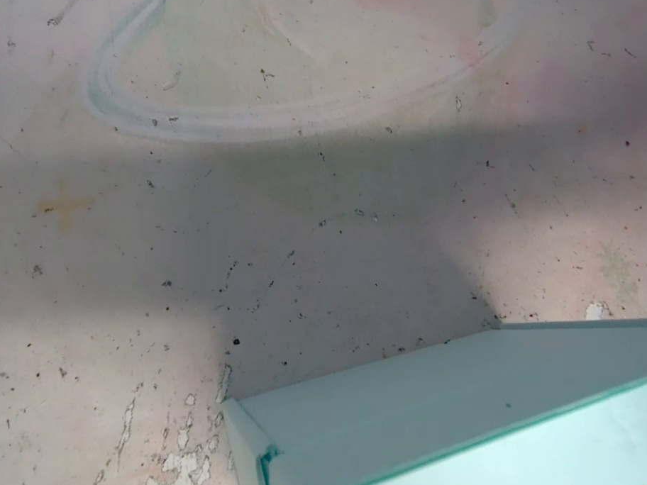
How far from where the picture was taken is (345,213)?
252 mm

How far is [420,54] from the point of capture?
28.3cm

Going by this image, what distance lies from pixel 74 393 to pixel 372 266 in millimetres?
151

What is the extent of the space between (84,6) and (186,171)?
92mm

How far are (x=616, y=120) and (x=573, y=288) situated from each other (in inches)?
4.35

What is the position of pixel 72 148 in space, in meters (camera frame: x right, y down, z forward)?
(-0.119, -0.041, 0.219)

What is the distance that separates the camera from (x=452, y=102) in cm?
28.3

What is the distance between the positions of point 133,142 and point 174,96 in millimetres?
30

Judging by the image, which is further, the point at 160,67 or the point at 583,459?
the point at 160,67

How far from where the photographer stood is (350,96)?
10.45 inches

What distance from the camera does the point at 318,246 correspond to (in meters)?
0.245

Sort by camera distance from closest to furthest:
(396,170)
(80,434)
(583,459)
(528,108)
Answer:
1. (583,459)
2. (80,434)
3. (396,170)
4. (528,108)

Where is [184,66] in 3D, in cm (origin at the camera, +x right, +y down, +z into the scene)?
(-7.2, -8.3, 24.1)

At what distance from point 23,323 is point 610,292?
0.313m

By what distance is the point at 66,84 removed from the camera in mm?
223

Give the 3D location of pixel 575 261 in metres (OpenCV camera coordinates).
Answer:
(0.146, 0.012, 0.288)

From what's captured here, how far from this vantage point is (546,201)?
29.0cm

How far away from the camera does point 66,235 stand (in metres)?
0.212

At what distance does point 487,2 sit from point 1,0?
0.269m

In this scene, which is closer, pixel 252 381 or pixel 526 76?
pixel 252 381

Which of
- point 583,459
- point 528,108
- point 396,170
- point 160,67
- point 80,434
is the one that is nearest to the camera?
point 583,459

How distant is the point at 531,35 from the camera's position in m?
0.308
